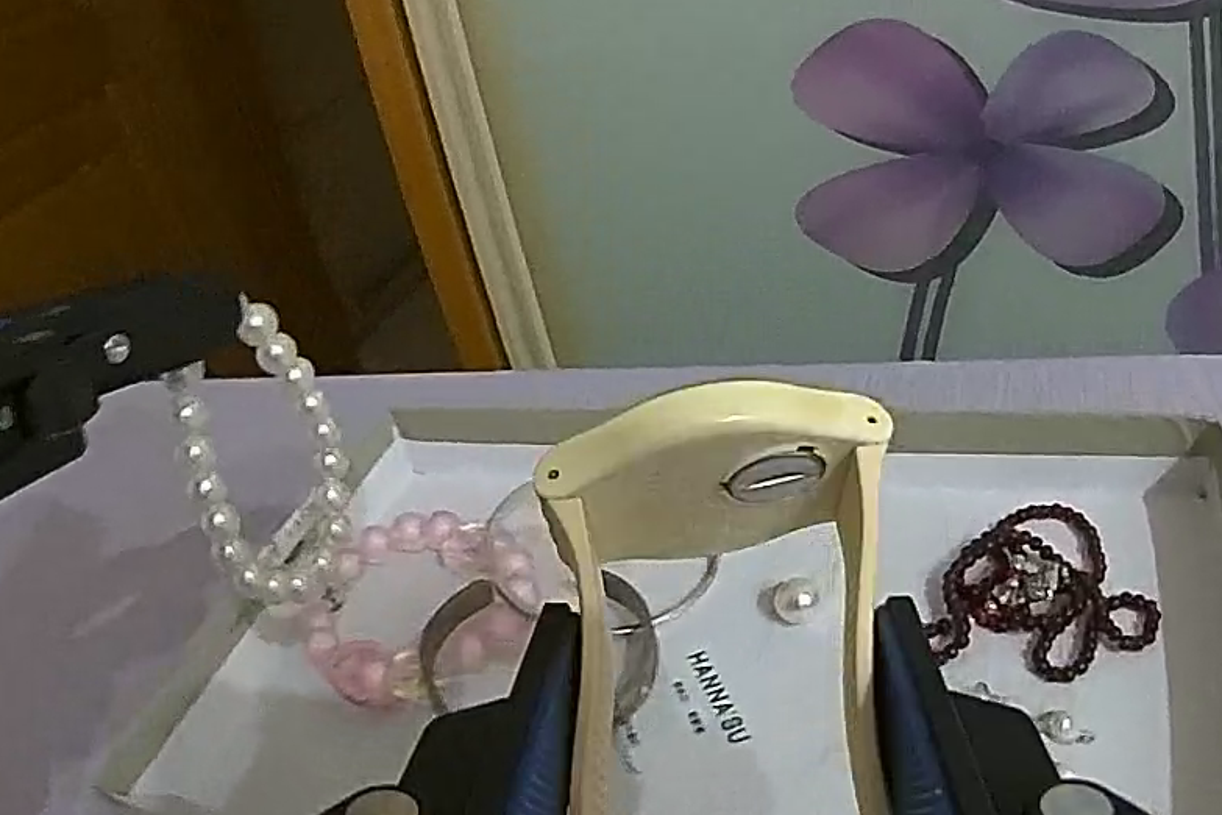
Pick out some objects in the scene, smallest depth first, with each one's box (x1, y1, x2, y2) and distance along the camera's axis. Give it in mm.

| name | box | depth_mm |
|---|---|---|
| silver bangle | [417, 571, 660, 734] | 256 |
| dark red bead bracelet | [927, 503, 1161, 684] | 258 |
| pink bead bracelet | [304, 511, 540, 710] | 260 |

